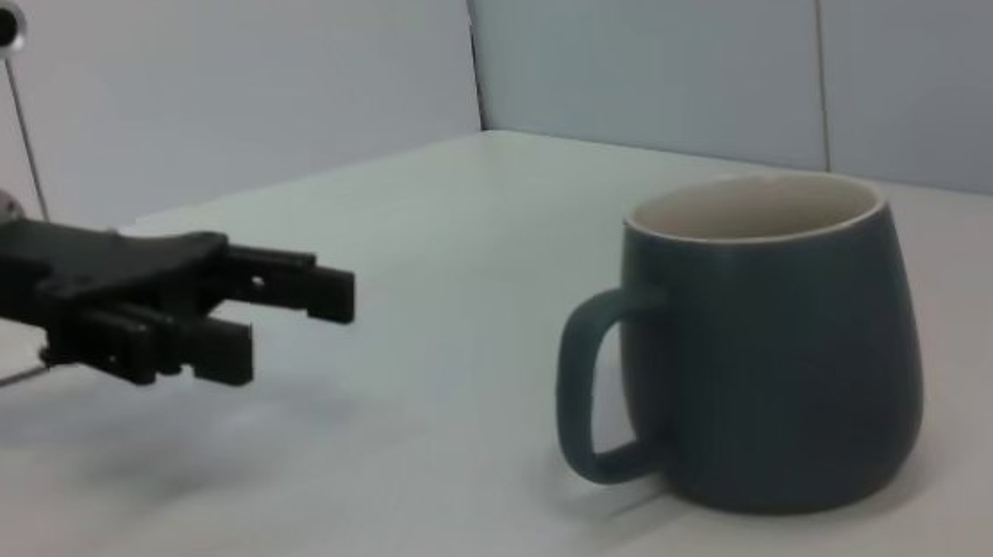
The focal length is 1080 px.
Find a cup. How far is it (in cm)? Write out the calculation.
Position in the image: (761, 307)
Edges: (561, 343), (917, 343)
Span in the image = 917 − 561 = 356 px
True span ≈ 11.2 cm
Depth = focal length × true span / span in the image = 1080 × 11.2 / 356 = 34.0 cm
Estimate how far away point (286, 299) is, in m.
0.443
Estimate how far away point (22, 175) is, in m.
0.823
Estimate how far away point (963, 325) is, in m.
0.451
